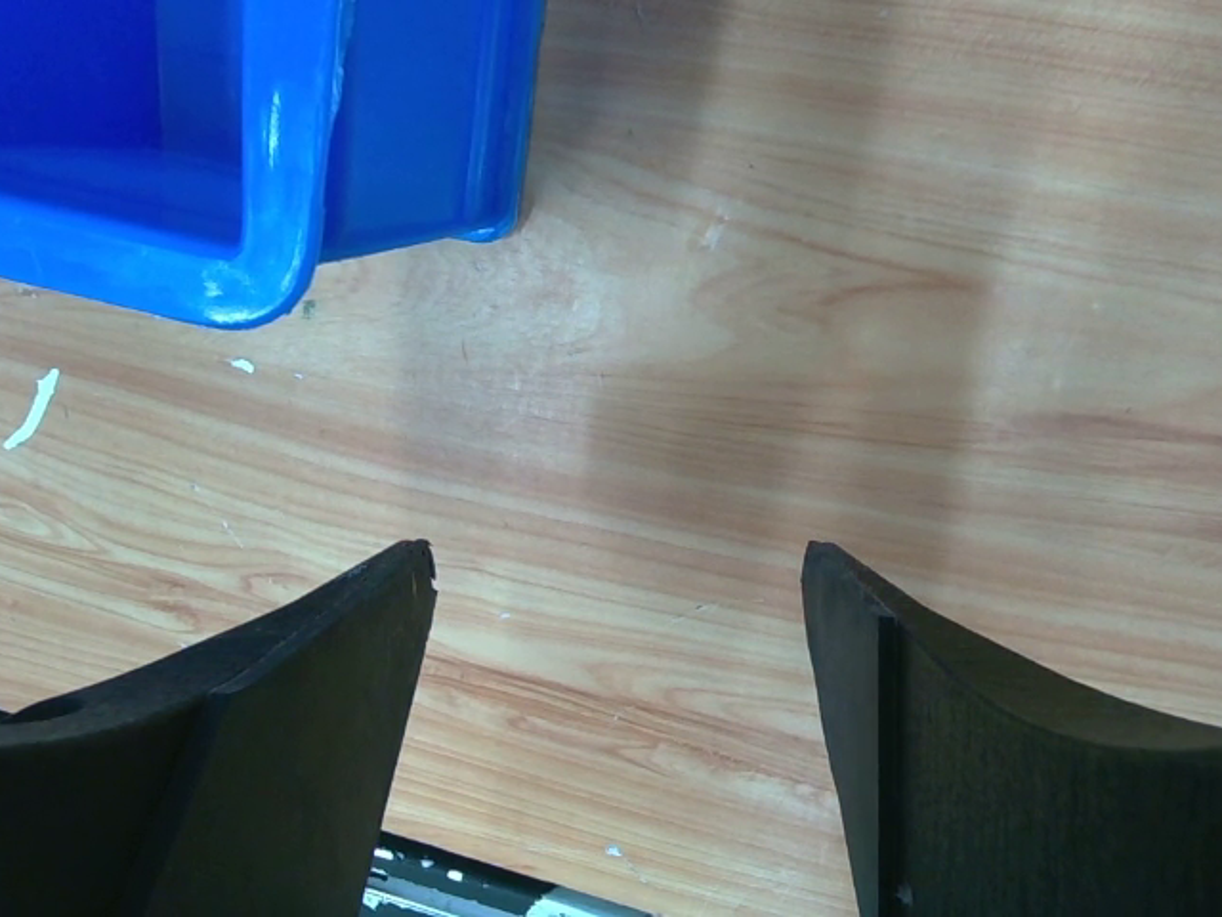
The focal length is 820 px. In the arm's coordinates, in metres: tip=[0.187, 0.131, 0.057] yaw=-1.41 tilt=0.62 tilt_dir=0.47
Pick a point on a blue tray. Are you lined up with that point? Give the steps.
Blue tray: pixel (151, 211)
Going straight down, the gripper lands at: (663, 486)
Gap right in the picture ≈ -0.057 m
Gap up in the picture ≈ 0.061 m
Picture right, in the arm's axes = (cos(yaw), sin(yaw)) = (cos(-1.41), sin(-1.41)) = (0.160, -0.987)
Picture up, in the arm's axes = (-sin(yaw), cos(yaw)) = (0.987, 0.160)
Move = gap right * picture right + gap up * picture up = -0.057 * (0.160, -0.987) + 0.061 * (0.987, 0.160) = (0.051, 0.066) m
Goal = tip + move = (0.187, 0.131) + (0.051, 0.066) = (0.238, 0.197) m
Length of the move = sqrt(0.051^2 + 0.066^2) = 0.083 m
Lined up (within 0.02 m)? 0.083 >= 0.02, so no
